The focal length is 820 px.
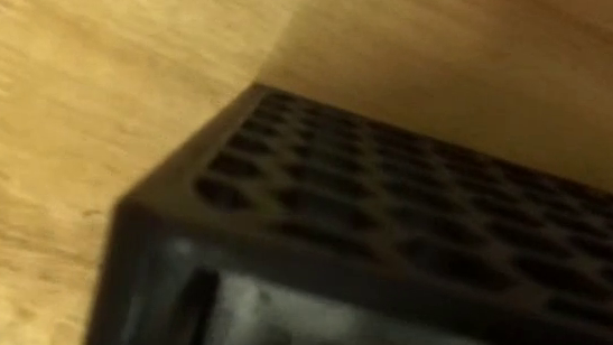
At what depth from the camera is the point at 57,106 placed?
0.699 ft

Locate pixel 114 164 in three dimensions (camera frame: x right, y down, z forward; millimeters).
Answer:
(-48, -2, 215)

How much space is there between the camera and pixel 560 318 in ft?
0.304

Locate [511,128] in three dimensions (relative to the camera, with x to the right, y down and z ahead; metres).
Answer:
(0.052, -0.011, 0.209)

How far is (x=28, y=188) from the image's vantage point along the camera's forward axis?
0.217 m

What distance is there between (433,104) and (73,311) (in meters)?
0.110

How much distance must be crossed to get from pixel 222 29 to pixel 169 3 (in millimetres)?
14

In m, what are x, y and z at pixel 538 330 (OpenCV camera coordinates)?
(0.026, 0.018, 0.090)

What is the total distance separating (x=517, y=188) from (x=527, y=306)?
8.4 cm

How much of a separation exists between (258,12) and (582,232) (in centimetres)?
9.8

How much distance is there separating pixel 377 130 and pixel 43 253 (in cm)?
9.6

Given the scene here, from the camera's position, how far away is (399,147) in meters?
0.180

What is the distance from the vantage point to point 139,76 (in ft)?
0.691

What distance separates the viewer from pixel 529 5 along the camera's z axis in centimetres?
20.3

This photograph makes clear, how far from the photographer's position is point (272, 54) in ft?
0.682

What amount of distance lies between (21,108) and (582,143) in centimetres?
14.1

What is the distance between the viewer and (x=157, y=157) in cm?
21.4

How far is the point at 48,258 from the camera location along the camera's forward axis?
221 millimetres
